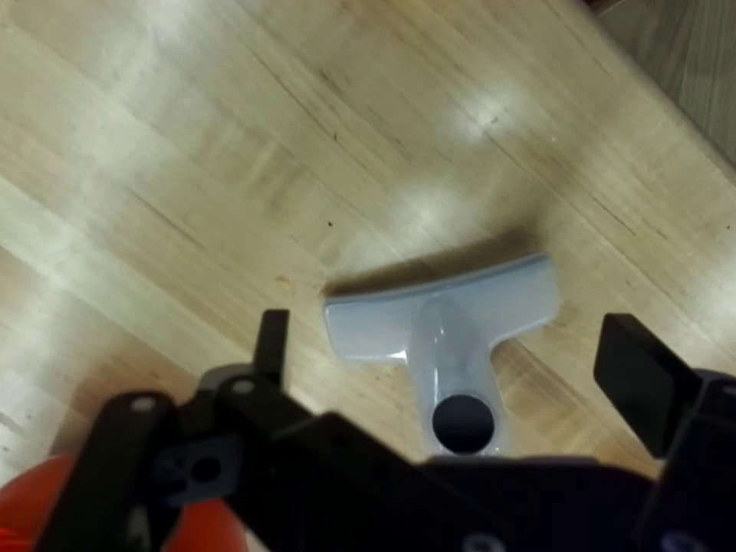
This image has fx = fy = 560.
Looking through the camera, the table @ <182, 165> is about 20.9 cm away.
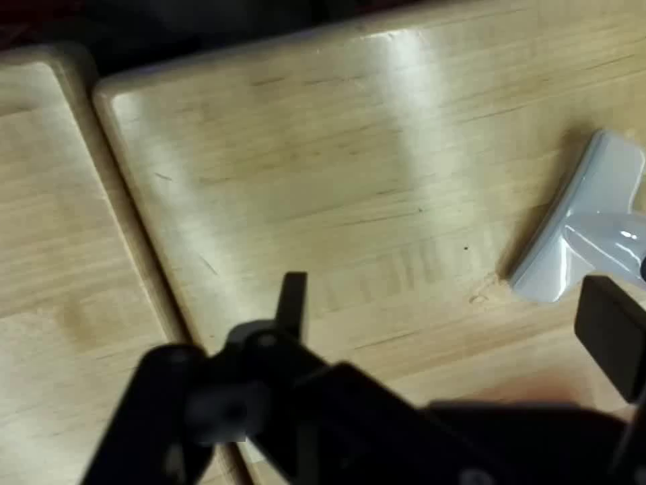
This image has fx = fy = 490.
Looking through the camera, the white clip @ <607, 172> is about 22.5 cm away.
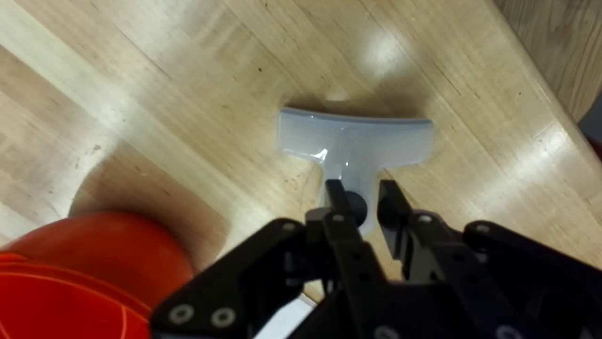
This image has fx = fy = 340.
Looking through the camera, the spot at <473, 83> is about 19.6 cm away.
